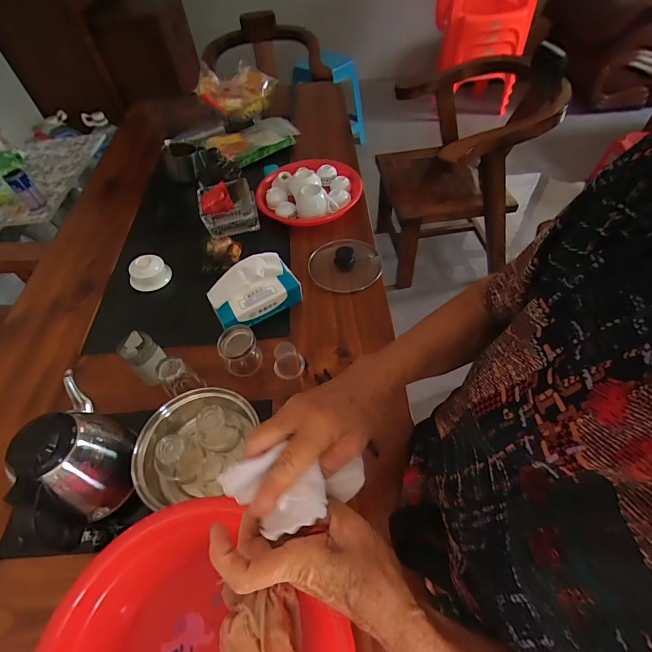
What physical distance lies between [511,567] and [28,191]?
1.582 metres

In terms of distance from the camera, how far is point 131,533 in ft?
1.378

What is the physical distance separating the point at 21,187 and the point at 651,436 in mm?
1621

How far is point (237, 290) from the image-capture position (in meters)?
0.654

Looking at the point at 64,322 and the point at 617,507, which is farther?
the point at 64,322

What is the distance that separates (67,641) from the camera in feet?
1.229

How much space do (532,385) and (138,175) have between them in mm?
1148

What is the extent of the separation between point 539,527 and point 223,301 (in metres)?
0.556

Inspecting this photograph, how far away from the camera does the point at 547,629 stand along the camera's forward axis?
8.82 inches

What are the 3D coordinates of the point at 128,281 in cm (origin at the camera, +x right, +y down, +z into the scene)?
(-41.1, -9.4, 77.5)

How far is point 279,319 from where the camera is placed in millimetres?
698

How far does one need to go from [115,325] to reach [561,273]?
0.803 metres

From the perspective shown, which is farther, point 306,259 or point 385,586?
point 306,259

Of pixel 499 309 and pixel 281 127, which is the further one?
pixel 281 127

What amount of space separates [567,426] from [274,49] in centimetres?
202.0

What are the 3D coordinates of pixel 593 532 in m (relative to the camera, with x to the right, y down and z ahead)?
(0.142, 0.110, 0.197)

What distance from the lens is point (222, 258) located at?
78.5 cm

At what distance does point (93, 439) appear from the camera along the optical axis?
0.483 m

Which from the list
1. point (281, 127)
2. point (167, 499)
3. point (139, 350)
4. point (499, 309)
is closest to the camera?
point (499, 309)

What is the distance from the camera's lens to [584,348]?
21.1 centimetres

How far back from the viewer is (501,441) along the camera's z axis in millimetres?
265

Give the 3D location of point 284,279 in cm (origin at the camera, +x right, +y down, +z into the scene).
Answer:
(-7.7, -8.6, 68.1)

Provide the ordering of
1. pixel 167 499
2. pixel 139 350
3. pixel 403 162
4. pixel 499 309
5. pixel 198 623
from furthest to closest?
pixel 403 162
pixel 139 350
pixel 167 499
pixel 198 623
pixel 499 309
